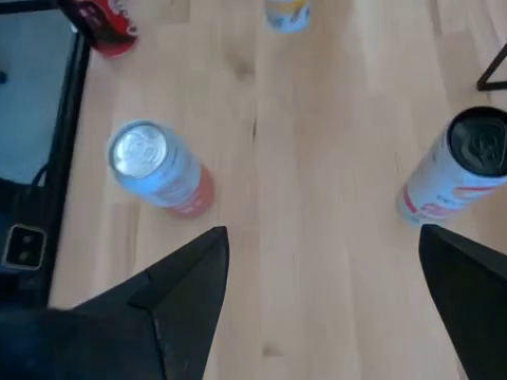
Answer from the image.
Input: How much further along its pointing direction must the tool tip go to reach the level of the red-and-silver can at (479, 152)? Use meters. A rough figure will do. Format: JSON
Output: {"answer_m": 0.13}
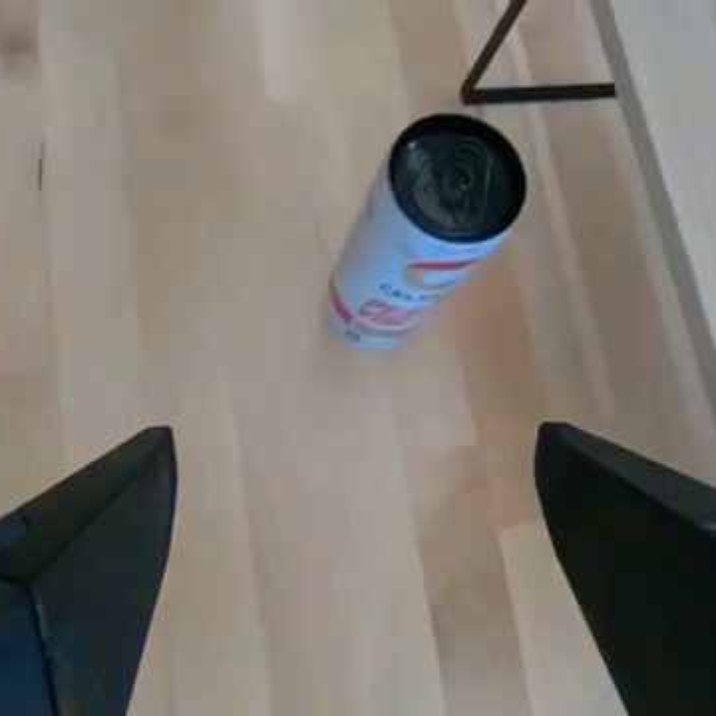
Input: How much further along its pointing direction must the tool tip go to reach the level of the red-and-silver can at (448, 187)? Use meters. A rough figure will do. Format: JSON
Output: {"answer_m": 0.16}
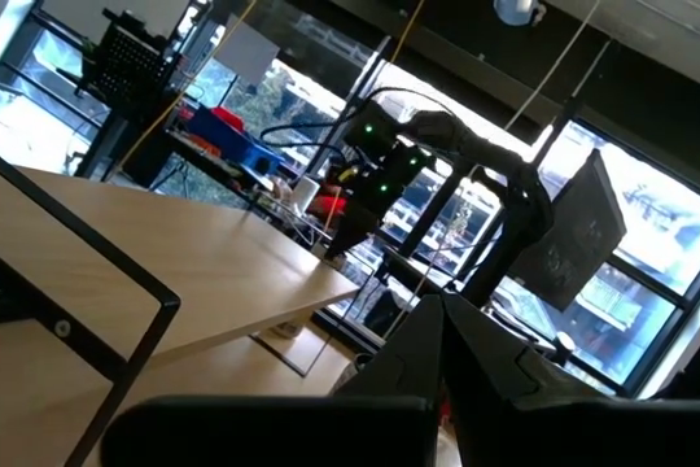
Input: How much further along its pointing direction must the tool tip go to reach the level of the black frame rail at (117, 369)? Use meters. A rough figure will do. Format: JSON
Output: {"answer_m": 0.05}
